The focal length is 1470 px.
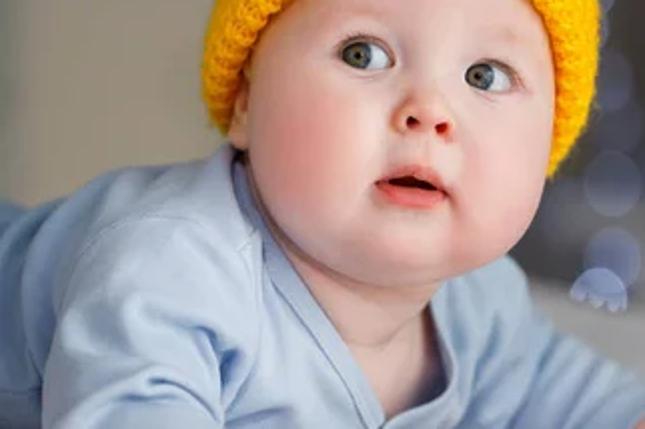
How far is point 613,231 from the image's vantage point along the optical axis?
285 centimetres

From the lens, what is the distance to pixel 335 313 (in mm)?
995

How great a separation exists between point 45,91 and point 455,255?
2.00 m

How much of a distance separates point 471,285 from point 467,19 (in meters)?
0.29

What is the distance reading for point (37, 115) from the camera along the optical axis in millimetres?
2810

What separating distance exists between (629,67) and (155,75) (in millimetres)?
1006

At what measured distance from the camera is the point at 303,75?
919 millimetres

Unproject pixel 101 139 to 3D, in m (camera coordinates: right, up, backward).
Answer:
(-0.44, 0.15, -2.92)

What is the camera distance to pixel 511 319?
1.16 meters

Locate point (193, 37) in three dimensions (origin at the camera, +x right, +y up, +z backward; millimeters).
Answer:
(-263, 361, -2975)

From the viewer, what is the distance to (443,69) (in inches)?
35.9

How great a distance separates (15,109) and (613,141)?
1262 millimetres

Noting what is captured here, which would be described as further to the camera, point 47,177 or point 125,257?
point 47,177

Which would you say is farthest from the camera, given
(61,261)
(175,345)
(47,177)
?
(47,177)

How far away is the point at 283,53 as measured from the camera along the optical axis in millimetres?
950

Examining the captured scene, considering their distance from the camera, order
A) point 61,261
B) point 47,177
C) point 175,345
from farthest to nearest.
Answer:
point 47,177 > point 61,261 > point 175,345

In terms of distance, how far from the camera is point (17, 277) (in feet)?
3.50

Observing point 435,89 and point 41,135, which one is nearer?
point 435,89

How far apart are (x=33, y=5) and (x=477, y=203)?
6.55ft

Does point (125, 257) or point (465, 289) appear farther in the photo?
point (465, 289)

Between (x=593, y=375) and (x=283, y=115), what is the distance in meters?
0.38

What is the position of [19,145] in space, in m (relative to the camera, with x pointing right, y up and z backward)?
(-0.57, 0.13, -2.72)

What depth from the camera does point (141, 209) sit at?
36.8 inches
